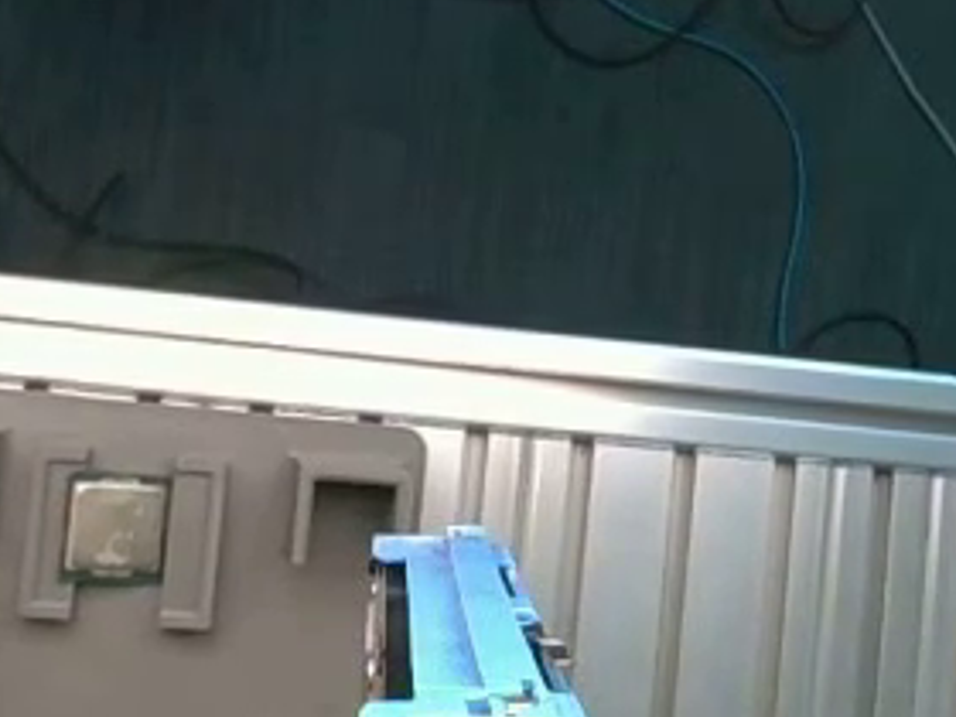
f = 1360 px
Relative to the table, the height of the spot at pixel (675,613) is 0 mm.
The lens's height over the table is 492 mm.
